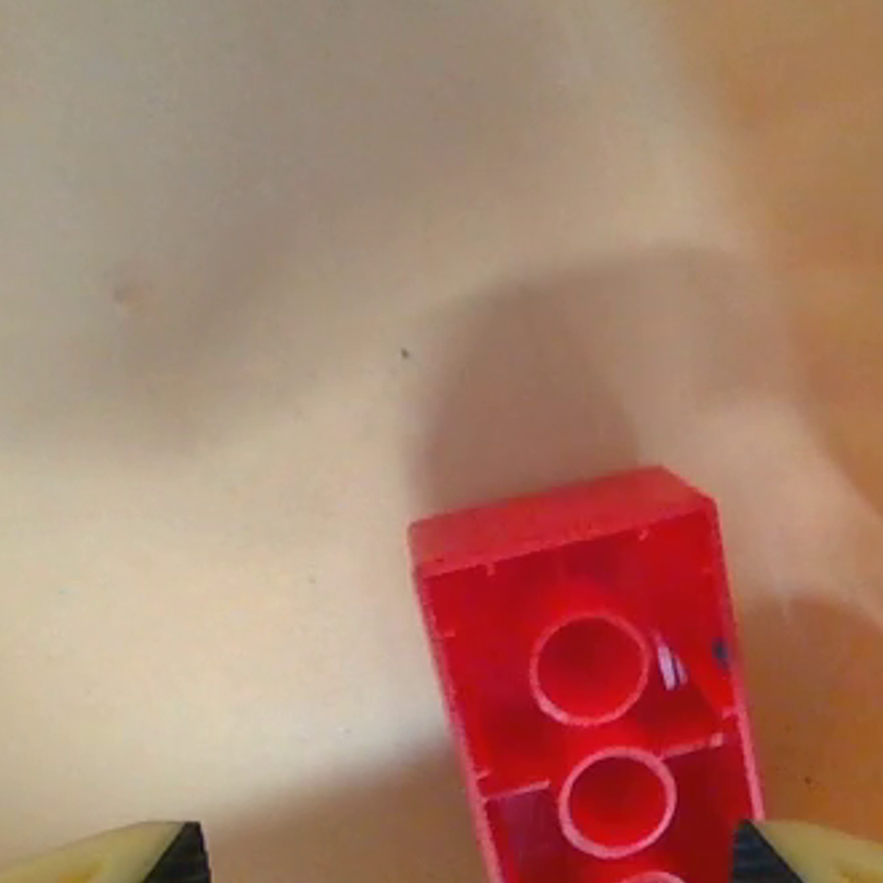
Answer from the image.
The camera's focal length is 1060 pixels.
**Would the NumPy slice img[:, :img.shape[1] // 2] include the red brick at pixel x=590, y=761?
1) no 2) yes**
1) no

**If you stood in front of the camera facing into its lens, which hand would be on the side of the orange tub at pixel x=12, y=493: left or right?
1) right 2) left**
1) right

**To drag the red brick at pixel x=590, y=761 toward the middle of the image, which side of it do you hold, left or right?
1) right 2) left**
2) left

